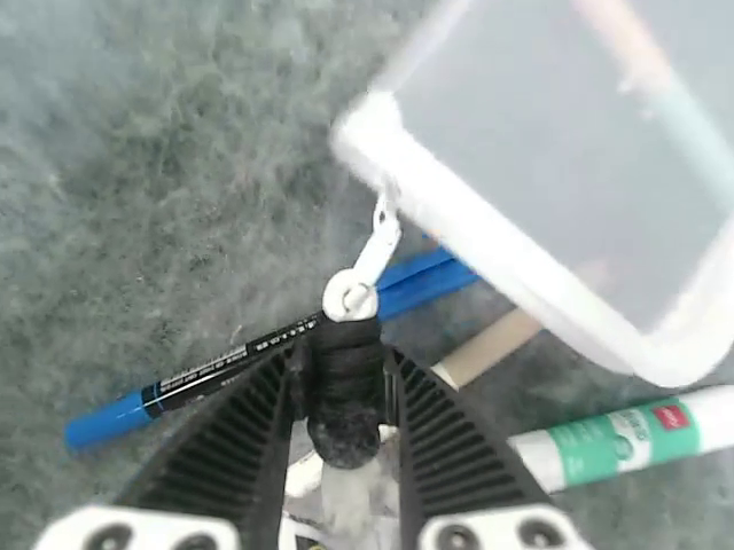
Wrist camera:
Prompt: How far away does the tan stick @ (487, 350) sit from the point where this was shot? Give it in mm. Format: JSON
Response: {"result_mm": 174}

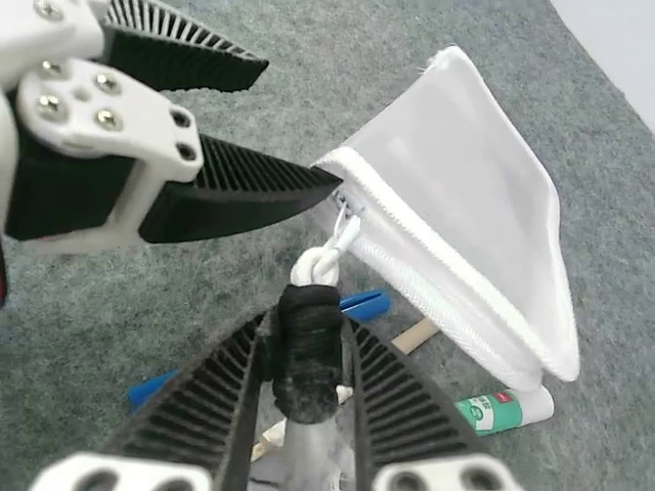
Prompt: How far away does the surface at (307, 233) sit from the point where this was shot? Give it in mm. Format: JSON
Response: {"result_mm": 271}

